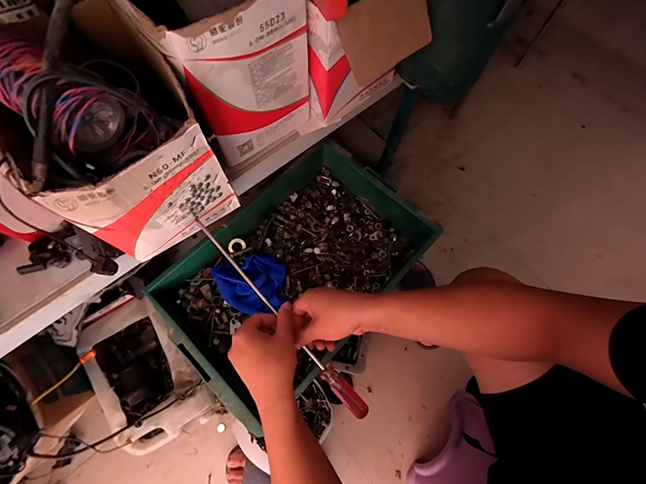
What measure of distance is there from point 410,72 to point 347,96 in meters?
0.157

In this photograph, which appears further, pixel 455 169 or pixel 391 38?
pixel 455 169

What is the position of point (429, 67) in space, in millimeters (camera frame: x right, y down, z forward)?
(196, -319, 531)

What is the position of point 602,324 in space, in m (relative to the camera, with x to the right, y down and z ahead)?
(0.286, 0.084, 0.296)

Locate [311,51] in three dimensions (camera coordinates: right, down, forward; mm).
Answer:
(-17, -292, 445)

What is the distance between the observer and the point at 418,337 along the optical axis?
15.25 inches

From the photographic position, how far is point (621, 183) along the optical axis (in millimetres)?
1093

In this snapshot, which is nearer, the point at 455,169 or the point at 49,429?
the point at 49,429

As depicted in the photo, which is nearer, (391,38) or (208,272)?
(391,38)

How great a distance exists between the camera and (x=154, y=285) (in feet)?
1.930

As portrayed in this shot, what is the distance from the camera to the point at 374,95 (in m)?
0.582

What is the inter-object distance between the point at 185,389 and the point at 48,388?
0.862 feet

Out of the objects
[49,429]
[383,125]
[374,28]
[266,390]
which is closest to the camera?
[266,390]

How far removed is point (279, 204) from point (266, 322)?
392 mm

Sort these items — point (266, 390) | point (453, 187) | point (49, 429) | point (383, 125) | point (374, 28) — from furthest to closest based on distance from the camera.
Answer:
point (453, 187), point (383, 125), point (49, 429), point (374, 28), point (266, 390)

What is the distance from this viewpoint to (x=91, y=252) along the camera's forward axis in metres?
0.427

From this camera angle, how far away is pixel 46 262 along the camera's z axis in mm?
438

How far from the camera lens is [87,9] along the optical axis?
38.3 centimetres

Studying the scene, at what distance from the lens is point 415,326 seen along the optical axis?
1.225 feet

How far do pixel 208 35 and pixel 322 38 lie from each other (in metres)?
0.164

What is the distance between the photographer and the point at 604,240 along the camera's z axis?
1.013 meters

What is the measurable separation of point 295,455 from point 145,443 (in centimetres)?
64.1

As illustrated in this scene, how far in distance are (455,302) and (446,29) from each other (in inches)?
16.46
